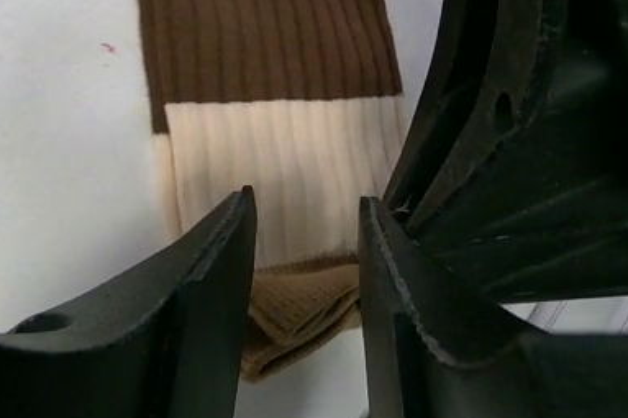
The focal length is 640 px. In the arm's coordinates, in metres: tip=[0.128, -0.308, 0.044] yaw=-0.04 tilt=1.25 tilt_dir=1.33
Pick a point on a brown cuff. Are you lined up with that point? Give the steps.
Brown cuff: pixel (305, 300)
Where the gripper would land, going straight down: (248, 227)
Offset right in the image ≈ 0.012 m
Offset up in the image ≈ -0.021 m
Image right, in the arm's axes = (cos(yaw), sin(yaw)) = (cos(-0.04), sin(-0.04)) = (0.999, -0.040)
Image up, in the arm's axes = (-sin(yaw), cos(yaw)) = (0.040, 0.999)
Move = offset right × image right + offset up × image up = 0.012 × (0.999, -0.040) + (-0.021) × (0.040, 0.999) = (0.011, -0.021) m
Target = tip + move = (0.128, -0.308) + (0.011, -0.021) = (0.139, -0.329) m
Distance to move = √(0.011² + (-0.021)²) = 0.024 m
Lined up (within 0.02 m)? 0.024 ≥ 0.02, so no
